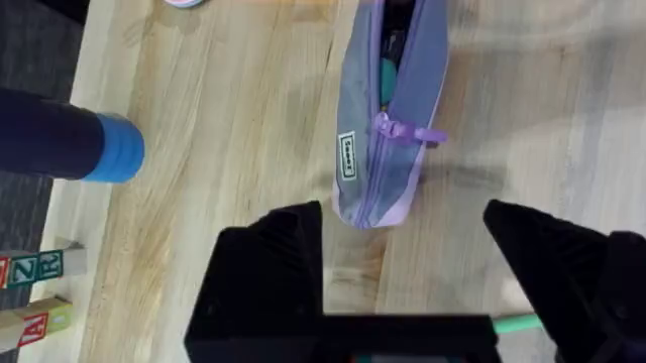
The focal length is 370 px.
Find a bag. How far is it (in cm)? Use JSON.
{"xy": [385, 134], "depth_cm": 25.5}
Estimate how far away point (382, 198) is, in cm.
29.7
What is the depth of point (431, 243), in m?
0.341
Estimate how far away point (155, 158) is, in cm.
41.7
